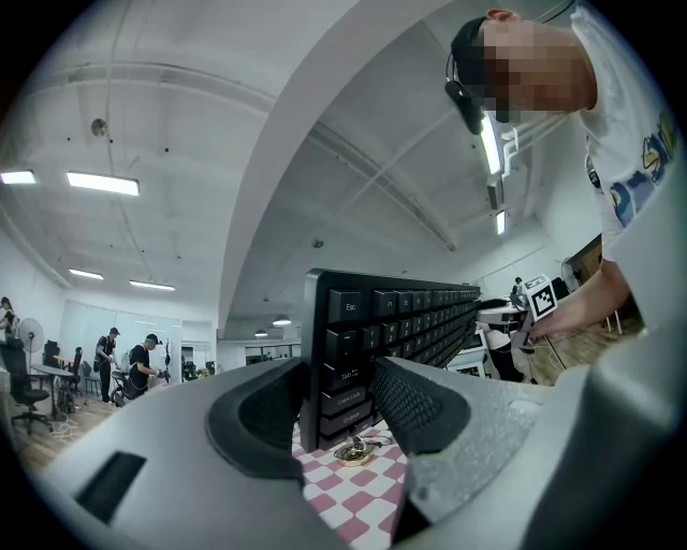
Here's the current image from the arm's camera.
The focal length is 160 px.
Which is further into the scene, the keyboard at (360, 334) or the spot at (470, 168)? Answer in a sentence.
=> Between the keyboard at (360, 334) and the spot at (470, 168), the more distant from the lens is the spot at (470, 168).
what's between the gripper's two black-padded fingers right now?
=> A black keyboard is held between the gripper's fingers.
Would you say the spot at (295, 201) lies more than 20ft from where the camera is? Write 1 for yes and 0 for no.
=> 0
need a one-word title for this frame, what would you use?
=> Workshop
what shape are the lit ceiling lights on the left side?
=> Long, thin rectangles
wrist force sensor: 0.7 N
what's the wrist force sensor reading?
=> The wrist force sensor reads 0.7 N.
